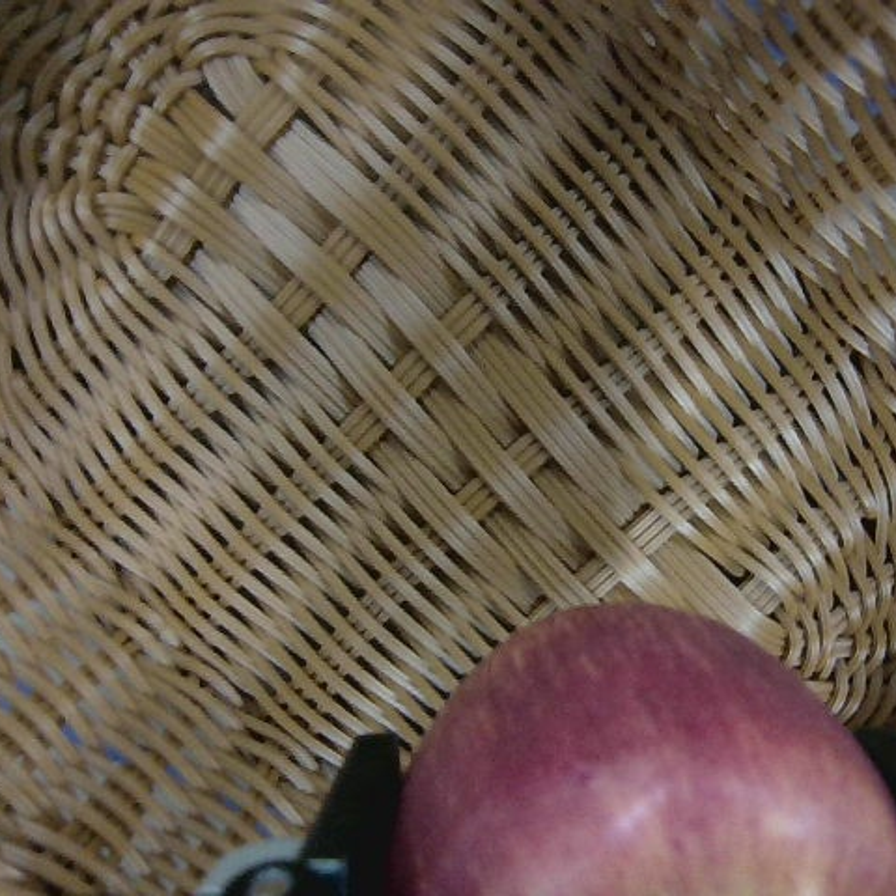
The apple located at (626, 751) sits 4.9 centimeters from the gripper's fingertips.
